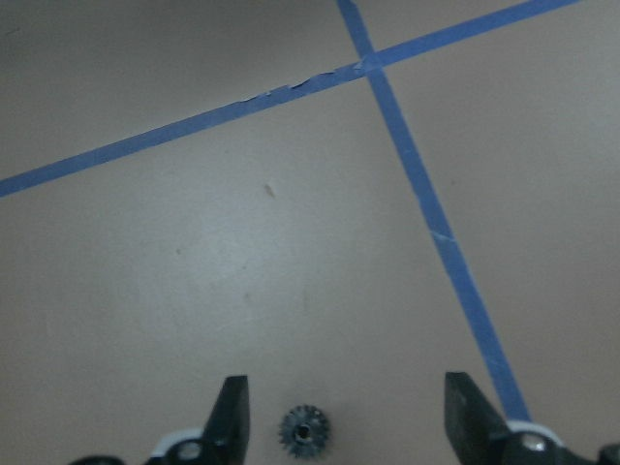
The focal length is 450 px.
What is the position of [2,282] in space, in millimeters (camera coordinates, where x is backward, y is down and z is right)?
(-235, 26, -162)

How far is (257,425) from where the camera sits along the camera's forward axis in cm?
20.7

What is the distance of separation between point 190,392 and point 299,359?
5.4cm

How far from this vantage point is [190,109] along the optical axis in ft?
0.825

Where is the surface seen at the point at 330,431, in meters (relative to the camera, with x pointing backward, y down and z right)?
(-0.203, 0.090, 0.008)

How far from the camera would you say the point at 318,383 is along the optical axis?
209 mm

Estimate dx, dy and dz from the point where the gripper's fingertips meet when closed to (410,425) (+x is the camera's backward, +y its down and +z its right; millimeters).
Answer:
(-41, 29, 32)

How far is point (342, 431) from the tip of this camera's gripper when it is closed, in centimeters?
5.3

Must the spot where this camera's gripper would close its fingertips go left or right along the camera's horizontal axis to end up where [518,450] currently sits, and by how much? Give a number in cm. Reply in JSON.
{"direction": "right", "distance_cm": 3.6}

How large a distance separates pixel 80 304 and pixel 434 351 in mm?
176

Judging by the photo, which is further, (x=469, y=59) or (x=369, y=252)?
(x=469, y=59)

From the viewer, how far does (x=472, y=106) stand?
9.36 inches

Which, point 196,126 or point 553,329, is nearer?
point 553,329

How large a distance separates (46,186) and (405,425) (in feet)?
0.731

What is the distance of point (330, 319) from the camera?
0.216 m

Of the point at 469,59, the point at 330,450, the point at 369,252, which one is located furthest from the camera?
the point at 469,59

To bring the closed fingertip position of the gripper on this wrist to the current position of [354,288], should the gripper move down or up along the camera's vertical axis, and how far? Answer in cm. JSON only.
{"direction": "up", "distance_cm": 3.1}

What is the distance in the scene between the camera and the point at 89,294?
0.229 meters

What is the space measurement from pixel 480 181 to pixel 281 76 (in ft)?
0.400

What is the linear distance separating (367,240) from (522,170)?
0.281 feet

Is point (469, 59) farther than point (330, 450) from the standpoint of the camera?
Yes

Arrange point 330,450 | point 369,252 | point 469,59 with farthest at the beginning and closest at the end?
point 469,59, point 369,252, point 330,450

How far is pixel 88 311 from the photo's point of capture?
8.94 inches

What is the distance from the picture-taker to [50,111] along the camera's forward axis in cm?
25.9

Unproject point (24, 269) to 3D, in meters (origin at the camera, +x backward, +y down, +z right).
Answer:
(-0.236, 0.020, -0.151)

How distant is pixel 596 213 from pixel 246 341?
18.0cm

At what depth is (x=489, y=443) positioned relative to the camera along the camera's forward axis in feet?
0.372
